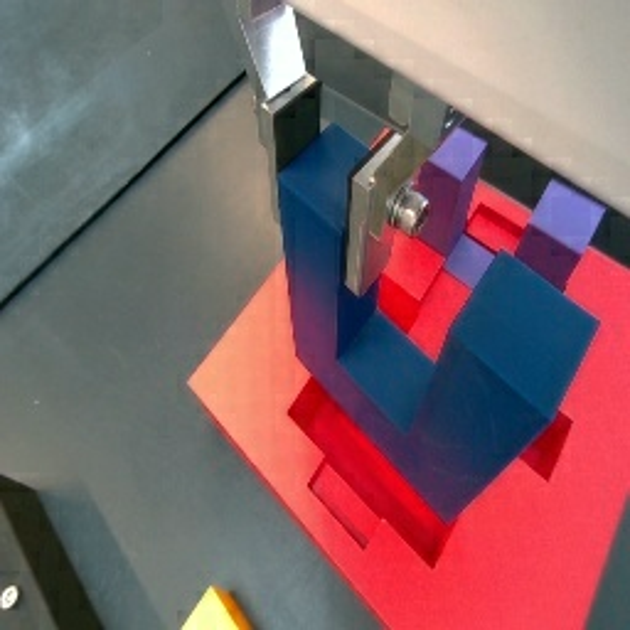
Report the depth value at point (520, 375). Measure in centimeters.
10.4 centimeters
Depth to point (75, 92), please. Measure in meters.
0.387 meters
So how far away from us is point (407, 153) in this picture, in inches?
4.4 inches
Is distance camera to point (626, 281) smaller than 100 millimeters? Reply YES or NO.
NO
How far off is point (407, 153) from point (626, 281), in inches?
9.1 inches
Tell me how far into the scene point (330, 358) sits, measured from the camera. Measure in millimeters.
187 millimeters
